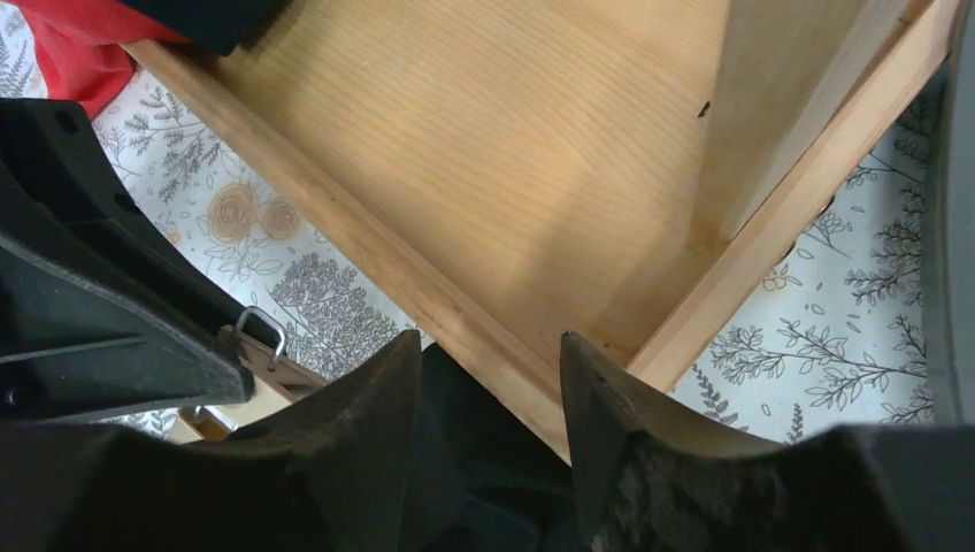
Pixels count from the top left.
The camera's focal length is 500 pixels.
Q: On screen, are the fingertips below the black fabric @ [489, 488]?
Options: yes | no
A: no
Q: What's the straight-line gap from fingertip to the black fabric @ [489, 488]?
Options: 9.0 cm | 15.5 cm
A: 9.0 cm
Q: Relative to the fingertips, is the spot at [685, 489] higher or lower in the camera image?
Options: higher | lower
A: lower
